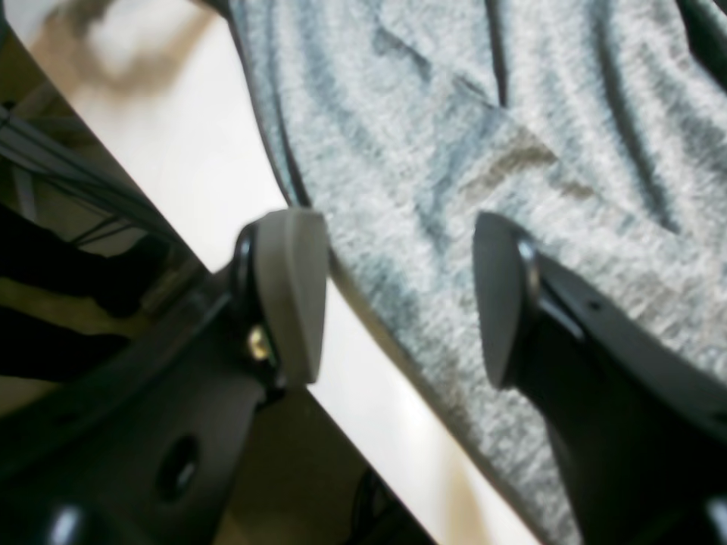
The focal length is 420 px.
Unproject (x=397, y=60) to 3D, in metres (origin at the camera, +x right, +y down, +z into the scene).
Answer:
(0.017, -0.104, 0.204)

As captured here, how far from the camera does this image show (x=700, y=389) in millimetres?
53

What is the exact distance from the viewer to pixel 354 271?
0.169 meters

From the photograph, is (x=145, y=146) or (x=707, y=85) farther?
(x=145, y=146)

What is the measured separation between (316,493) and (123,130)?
88.3 cm

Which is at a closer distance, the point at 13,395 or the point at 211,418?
the point at 211,418

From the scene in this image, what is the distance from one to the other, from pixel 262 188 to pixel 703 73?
20.4 cm

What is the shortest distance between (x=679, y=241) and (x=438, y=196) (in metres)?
0.092

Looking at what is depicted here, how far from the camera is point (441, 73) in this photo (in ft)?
0.638

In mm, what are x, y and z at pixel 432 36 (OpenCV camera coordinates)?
(34, -115, 200)

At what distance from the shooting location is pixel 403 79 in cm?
20.0

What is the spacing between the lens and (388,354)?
162mm

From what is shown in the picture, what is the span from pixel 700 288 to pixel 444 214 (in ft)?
0.311

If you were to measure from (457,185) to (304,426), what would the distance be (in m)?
0.920

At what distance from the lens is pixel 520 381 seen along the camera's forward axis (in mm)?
90

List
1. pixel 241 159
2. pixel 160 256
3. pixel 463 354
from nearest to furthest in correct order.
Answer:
1. pixel 463 354
2. pixel 241 159
3. pixel 160 256

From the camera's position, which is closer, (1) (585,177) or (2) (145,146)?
(1) (585,177)

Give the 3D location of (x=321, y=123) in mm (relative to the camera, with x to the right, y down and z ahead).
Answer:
(-20, -72, 202)

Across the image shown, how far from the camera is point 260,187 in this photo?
0.218m

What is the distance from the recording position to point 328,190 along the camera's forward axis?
0.616 feet

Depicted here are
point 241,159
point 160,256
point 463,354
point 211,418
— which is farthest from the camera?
point 160,256

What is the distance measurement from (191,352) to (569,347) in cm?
6.5

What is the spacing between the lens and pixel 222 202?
0.732 feet
